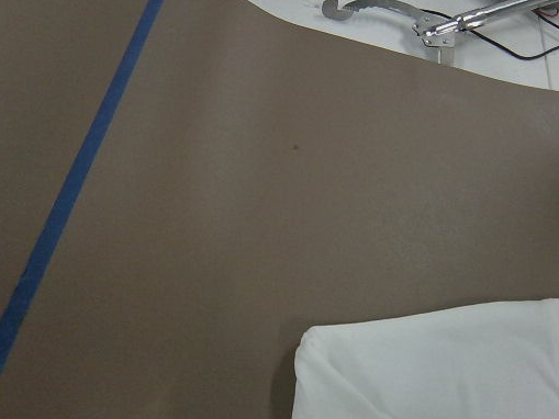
Give the depth of point (424, 135) relative to the camera. A rough figure will do.
359 mm

What distance is there between point (405, 12) and point (134, 142)? A rough figure will do.
397 mm

What's the z-distance of point (455, 35) from the camera? A rough figure will do.
593 mm

Tell me the distance from the viewpoint to point (134, 142). A rough figure will do.
310 mm

Quick sanity check: point (522, 201) more than 200 mm out from the camera? True or false?
true

Say which is more distant from the camera: point (138, 131) or point (405, 12).
point (405, 12)

